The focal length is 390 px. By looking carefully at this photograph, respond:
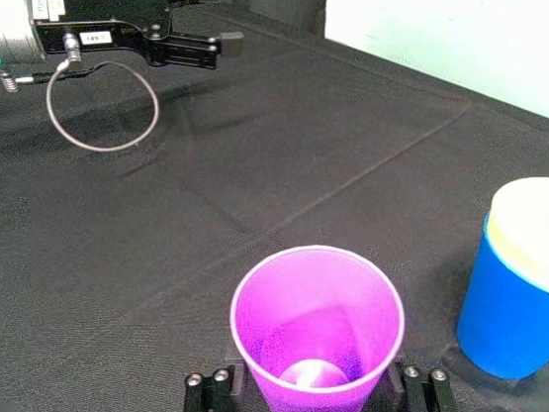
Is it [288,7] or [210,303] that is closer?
[210,303]

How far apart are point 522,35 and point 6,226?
759 millimetres

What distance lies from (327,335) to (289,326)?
2.0 centimetres

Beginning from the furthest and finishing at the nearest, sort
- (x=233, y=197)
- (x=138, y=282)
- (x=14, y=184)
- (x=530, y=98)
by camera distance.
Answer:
1. (x=530, y=98)
2. (x=14, y=184)
3. (x=233, y=197)
4. (x=138, y=282)

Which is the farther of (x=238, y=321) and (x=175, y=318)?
(x=175, y=318)

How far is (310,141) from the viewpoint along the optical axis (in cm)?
38.9

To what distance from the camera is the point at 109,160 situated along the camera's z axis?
0.373 m

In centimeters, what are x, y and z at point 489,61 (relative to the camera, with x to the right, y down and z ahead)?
(38.6, -25.9, 69.2)

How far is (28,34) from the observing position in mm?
282

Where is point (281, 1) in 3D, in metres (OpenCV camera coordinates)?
(0.015, -0.434, 0.838)

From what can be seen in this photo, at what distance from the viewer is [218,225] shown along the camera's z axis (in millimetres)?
302

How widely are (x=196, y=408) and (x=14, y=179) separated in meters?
0.311

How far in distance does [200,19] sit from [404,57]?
0.429m

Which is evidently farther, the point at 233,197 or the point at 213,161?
the point at 213,161

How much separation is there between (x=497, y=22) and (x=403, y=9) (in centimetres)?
19.8

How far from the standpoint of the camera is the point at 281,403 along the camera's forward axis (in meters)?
0.148

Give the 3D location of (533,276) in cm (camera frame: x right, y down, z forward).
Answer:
(10.2, 2.8, 14.8)

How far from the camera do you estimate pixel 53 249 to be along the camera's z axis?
288 mm

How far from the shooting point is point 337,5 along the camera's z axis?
0.921 metres

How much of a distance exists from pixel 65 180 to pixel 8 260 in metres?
0.094

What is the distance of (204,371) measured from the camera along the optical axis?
0.699 ft

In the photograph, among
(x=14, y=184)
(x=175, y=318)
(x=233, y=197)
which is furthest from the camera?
(x=14, y=184)

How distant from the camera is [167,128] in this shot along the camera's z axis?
41.6 cm
